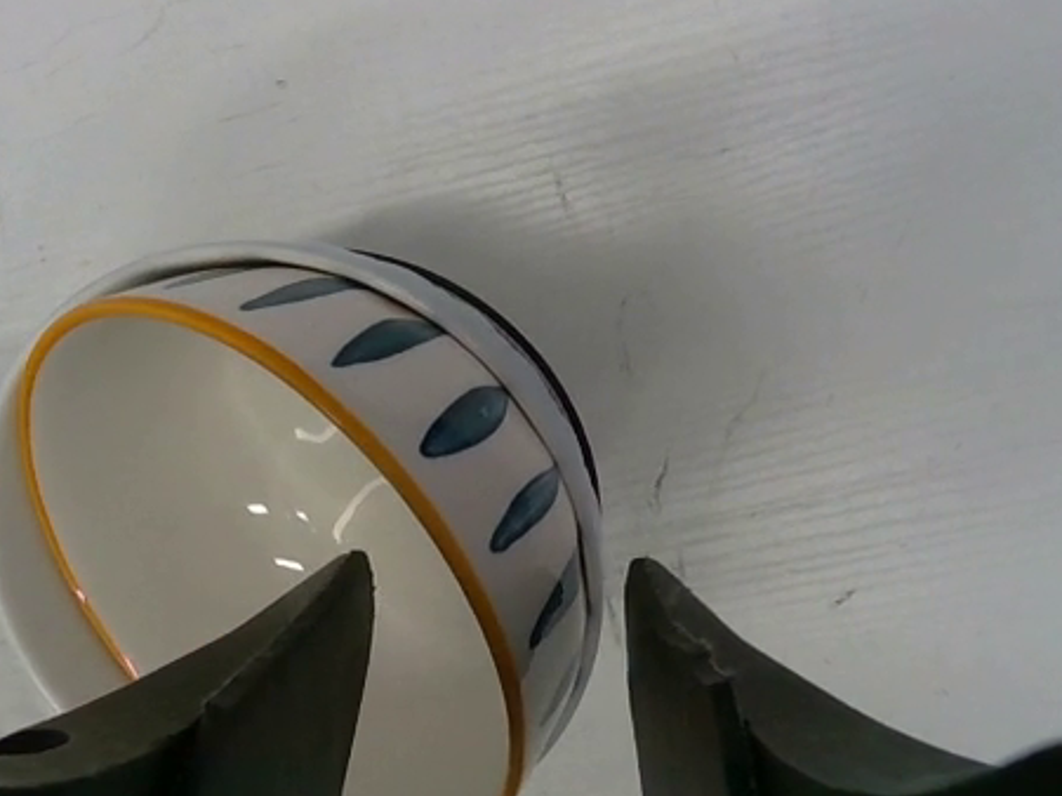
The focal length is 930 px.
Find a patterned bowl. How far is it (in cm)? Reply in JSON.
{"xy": [222, 462], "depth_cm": 20.2}
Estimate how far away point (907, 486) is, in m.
0.241
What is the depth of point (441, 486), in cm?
13.6
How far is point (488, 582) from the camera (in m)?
0.139
